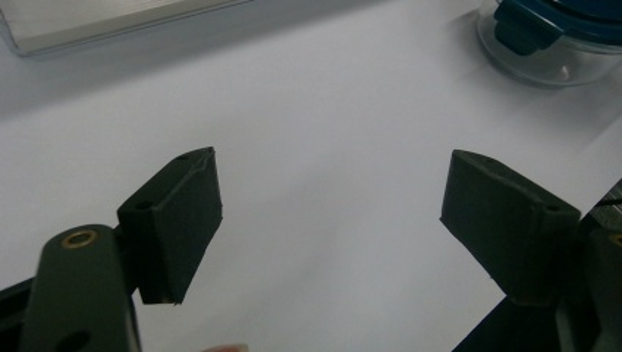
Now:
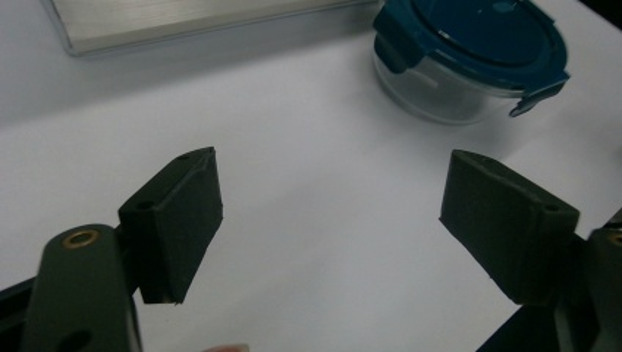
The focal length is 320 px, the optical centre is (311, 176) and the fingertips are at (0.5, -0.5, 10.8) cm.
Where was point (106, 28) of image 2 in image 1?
[55, 24]
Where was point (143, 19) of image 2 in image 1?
[97, 11]
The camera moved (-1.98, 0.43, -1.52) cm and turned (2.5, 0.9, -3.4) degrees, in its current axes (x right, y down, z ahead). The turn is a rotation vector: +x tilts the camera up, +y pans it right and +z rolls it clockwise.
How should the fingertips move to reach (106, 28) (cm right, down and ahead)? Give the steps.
Same point in image 1: (55, 24)
Lens distortion: small
Without the rotation = (55, 24) rotated by (-2.5, -0.9, 3.4) degrees = (61, 24)
Disparity in x = 61 − 106 = -45 px
Pixels from centre = 61 − 311 = -250 px
Depth = (focal length × move right − pixels from centre × move ahead) / disparity = (320 × (-1.98) − (-250) × (-1.52)) / (-45) = (-633.6 − 380) / (-45) = -1013.6 / (-45) = 22.5 cm
Right of the camera ≈ -14.6 cm
Down from the camera ≈ -10.5 cm
From the fingertips = (right, down, depth) − fingertips = (-14.6, -10.5, 22.5) − (0.5, -0.5, 10.8) = (-15.1, -10.0, 11.7) cm
Is that point where the fingertips would close? no
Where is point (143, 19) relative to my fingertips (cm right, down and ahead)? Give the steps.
Same point in image 1: (97, 11)
Lens distortion: small
Without the rotation = (97, 11) rotated by (-2.5, -0.9, 3.4) degrees = (104, 14)
Disparity in x = 104 − 143 = -39 px
Pixels from centre = 104 − 311 = -207 px
Depth = (focal length × move right − pixels from centre × move ahead) / disparity = (320 × (-1.98) − (-207) × (-1.52)) / (-39) = (-633.6 − 314.64) / (-39) = -948.24 / (-39) = 24.3 cm
Right of the camera ≈ -12.9 cm
Down from the camera ≈ -12.0 cm
From the fingertips = (right, down, depth) − fingertips = (-12.9, -12.0, 24.3) − (0.5, -0.5, 10.8) = (-13.4, -11.5, 13.5) cm
Is that point where the fingertips would close? no
